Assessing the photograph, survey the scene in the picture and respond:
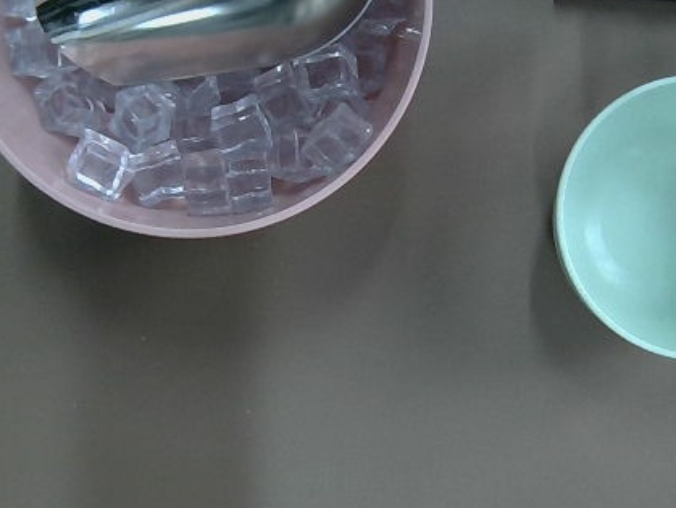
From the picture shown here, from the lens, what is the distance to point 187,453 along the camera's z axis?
38.8 cm

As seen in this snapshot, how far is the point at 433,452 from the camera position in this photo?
39.0 cm

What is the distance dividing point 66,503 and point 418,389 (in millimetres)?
191

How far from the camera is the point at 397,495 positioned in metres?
0.388

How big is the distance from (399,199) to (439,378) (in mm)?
98

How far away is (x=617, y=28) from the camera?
1.335ft

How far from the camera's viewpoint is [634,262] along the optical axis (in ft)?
1.286

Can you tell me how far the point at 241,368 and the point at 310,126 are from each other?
0.134 metres

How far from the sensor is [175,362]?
1.285 feet

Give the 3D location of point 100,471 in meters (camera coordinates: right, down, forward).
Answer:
(-0.122, 0.112, 0.387)

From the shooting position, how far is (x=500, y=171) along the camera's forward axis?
40.1 cm

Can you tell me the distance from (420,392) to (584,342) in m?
0.092

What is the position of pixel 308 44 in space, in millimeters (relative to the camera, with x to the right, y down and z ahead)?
(-12, -88, 316)

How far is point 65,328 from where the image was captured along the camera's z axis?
392mm

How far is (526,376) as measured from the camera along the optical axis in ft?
1.290

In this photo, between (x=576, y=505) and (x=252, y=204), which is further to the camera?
(x=576, y=505)

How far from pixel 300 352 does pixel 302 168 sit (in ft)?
0.341

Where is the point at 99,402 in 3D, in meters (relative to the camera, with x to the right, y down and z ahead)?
(-0.124, 0.077, 0.390)

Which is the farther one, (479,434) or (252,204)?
(479,434)

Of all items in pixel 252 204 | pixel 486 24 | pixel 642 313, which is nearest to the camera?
pixel 252 204

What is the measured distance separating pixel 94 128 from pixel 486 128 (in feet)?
0.657

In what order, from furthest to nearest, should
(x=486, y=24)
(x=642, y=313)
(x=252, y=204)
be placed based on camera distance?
(x=486, y=24)
(x=642, y=313)
(x=252, y=204)
